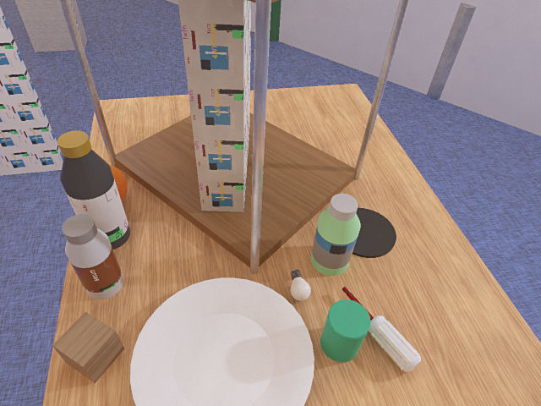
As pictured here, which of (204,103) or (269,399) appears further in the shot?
(204,103)

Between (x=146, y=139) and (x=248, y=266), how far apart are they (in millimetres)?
290

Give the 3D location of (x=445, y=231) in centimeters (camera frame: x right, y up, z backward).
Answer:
(24.6, -4.0, -55.2)

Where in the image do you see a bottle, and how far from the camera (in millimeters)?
(92,187), 426 millimeters

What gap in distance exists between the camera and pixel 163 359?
1.310 ft

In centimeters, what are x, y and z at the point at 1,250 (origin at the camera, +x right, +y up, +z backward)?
(-111.0, -19.7, -161.7)

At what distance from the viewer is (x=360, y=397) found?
1.281 ft

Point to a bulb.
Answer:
(299, 286)

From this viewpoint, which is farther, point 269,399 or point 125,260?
point 125,260

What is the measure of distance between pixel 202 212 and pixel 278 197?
10.9cm

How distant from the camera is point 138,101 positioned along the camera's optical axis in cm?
74.7

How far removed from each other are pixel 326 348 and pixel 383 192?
11.01 inches

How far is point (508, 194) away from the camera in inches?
79.24

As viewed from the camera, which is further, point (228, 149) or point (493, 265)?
point (493, 265)

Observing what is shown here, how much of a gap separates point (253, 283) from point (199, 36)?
27.0cm

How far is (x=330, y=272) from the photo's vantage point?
1.593 ft

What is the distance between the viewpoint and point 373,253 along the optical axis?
1.684ft

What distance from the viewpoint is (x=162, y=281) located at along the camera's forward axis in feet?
1.55

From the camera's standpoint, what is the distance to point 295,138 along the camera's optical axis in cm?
66.1

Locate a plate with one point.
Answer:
[223,349]

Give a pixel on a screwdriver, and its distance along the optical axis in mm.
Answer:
(390, 340), 410 mm
